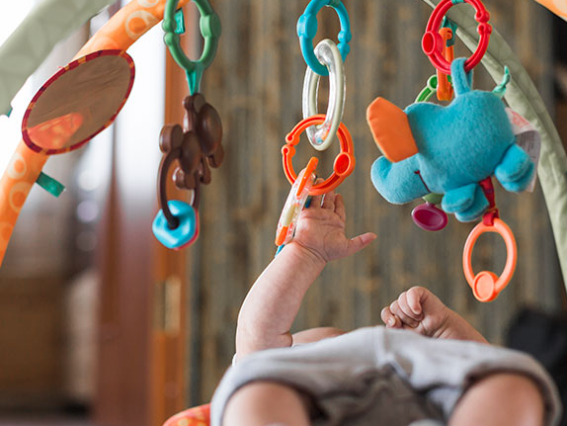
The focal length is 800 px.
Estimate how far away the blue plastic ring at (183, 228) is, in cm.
65.7
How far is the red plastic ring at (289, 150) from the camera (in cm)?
73.8
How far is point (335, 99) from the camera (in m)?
0.717
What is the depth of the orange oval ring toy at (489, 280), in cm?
67.7
